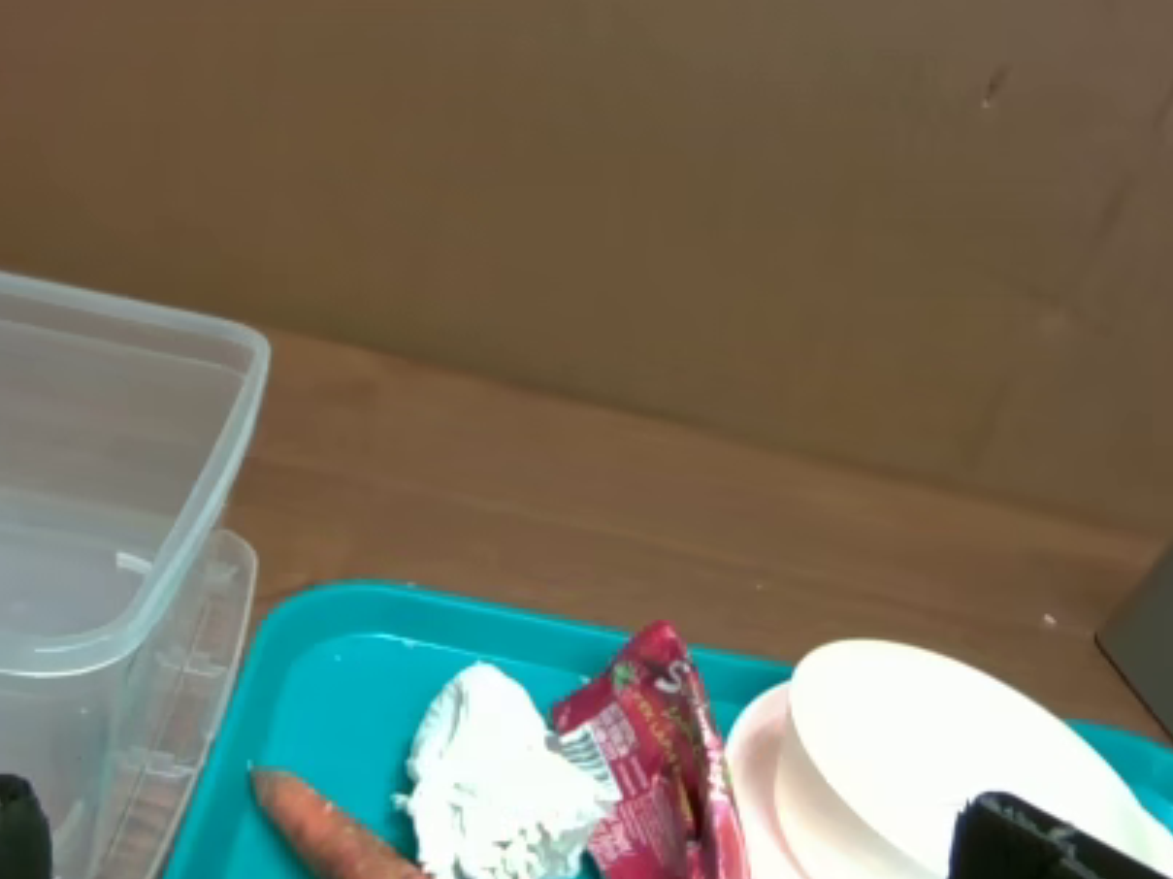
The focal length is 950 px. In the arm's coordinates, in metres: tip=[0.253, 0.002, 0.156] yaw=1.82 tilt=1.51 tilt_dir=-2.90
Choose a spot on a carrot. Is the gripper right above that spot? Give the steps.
Carrot: pixel (371, 862)
Going straight down, the gripper lands: below the image
Gap right in the image ≈ -0.001 m
Gap up in the image ≈ 0.107 m
Image right, in the arm's axes = (cos(yaw), sin(yaw)) = (cos(1.82), sin(1.82)) = (-0.247, 0.969)
Image up, in the arm's axes = (-sin(yaw), cos(yaw)) = (-0.969, -0.247)
Move = gap right · image right + gap up · image up = -0.001 · (-0.247, 0.969) + 0.107 · (-0.969, -0.247) = (-0.103, -0.027) m
New position = tip + move = (0.253, 0.002) + (-0.103, -0.027) = (0.150, -0.025) m
Length of the move = √((-0.103)² + (-0.027)²) = 0.106 m
Lined up (within 0.02 m)? 0.106 ≥ 0.02, so no
